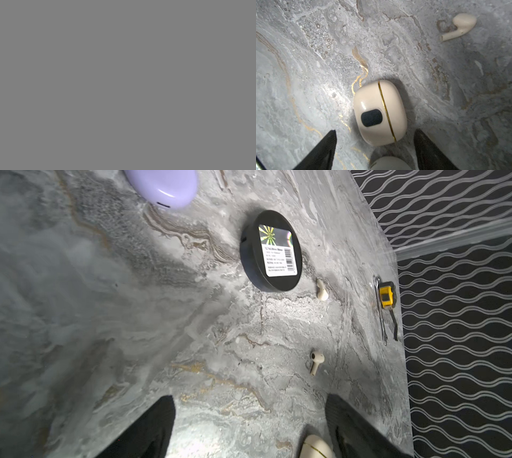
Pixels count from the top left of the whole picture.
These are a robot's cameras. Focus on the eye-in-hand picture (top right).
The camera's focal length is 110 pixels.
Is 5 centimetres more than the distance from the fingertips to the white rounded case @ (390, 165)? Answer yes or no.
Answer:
Yes.
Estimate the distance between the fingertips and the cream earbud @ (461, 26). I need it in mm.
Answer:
124 millimetres.
